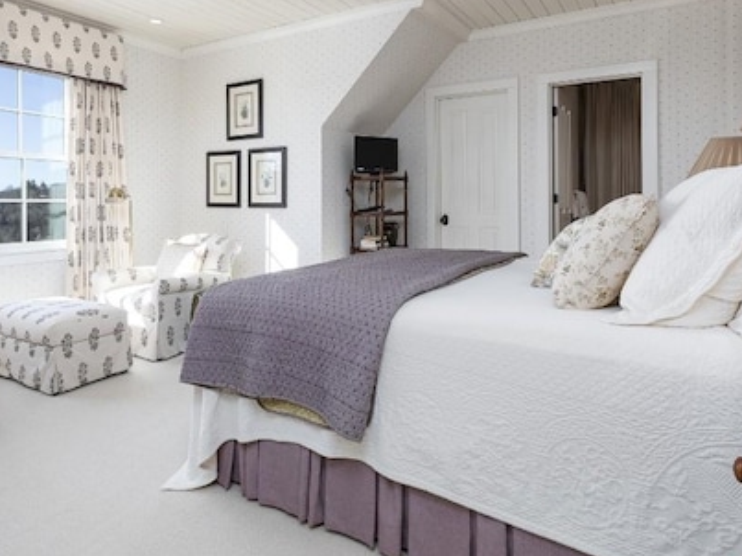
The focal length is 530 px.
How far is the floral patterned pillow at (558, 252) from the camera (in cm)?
202.7
